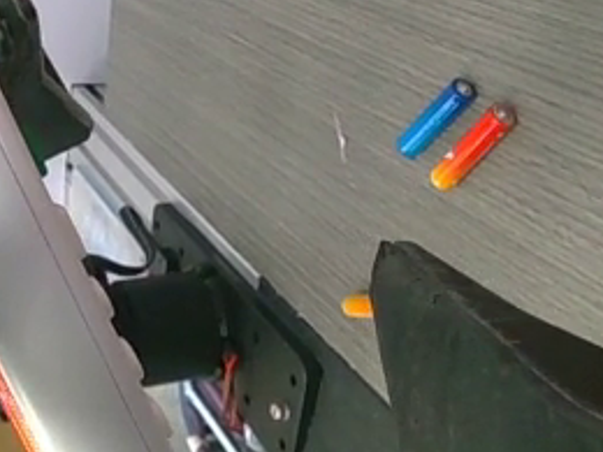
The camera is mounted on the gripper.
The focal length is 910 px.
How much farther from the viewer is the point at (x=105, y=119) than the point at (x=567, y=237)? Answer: 374 millimeters
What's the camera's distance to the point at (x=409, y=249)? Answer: 137 millimeters
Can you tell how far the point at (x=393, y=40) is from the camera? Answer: 381 millimeters
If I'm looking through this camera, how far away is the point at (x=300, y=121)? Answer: 449 millimeters
